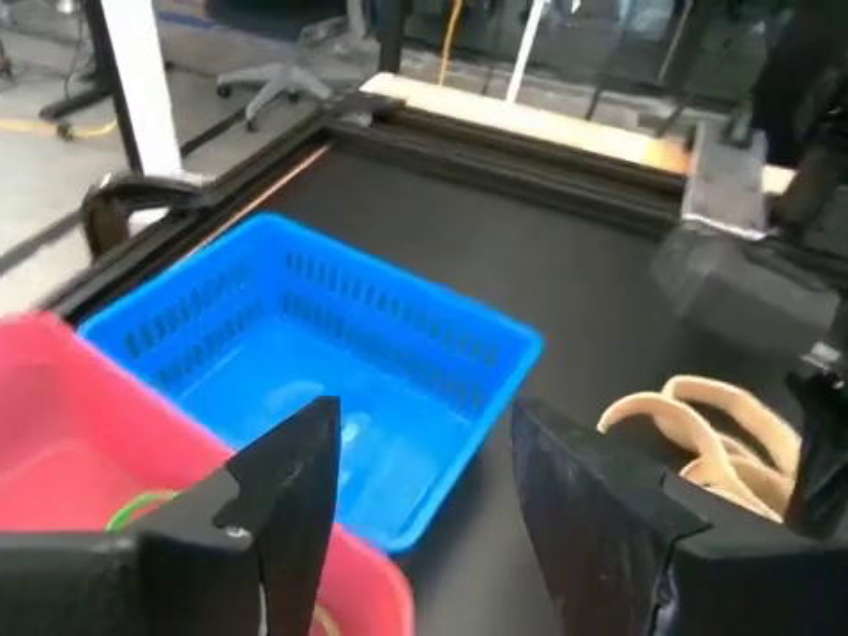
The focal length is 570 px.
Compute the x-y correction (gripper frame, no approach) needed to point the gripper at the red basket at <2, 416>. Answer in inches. To line the gripper up with the red basket at <2, 416> in its own frame, it should move 6.2 inches left and 2.1 inches down.
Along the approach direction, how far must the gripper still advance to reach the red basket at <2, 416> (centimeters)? Approximately 9.9 centimeters.
